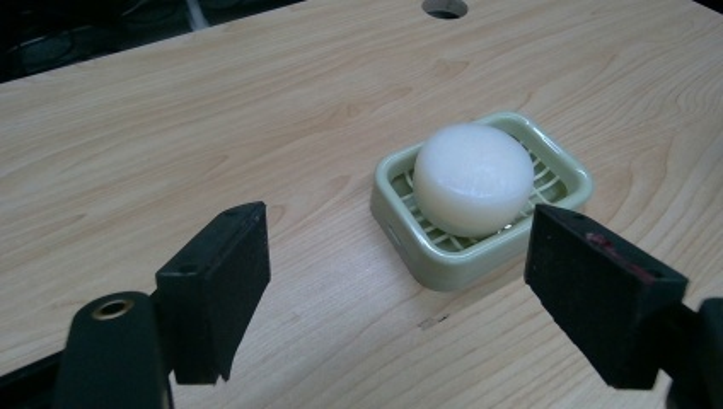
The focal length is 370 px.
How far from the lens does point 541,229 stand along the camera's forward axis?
0.299 feet

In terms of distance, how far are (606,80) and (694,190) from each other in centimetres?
12.4

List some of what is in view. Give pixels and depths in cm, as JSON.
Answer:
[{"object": "pale green slatted soap dish", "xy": [401, 215], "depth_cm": 20.7}, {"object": "round white soap bar", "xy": [473, 179], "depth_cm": 19.5}]

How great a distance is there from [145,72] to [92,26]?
137.8 cm

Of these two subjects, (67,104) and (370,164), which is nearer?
(370,164)

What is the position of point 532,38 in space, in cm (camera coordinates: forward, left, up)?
(36.7, -17.3, 16.6)

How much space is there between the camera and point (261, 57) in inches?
13.35

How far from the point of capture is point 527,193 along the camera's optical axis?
20.0 centimetres

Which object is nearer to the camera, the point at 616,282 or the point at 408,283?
the point at 616,282

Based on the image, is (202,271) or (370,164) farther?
(370,164)

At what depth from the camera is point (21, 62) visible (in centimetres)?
129.1

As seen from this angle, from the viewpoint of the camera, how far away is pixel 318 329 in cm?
20.2

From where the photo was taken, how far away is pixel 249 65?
0.33m

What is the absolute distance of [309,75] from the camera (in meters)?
0.33

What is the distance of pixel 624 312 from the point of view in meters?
0.07

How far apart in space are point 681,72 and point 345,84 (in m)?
0.31

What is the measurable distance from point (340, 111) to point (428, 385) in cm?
20.8

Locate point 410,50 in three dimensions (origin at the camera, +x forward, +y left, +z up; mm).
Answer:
(350, -48, 146)
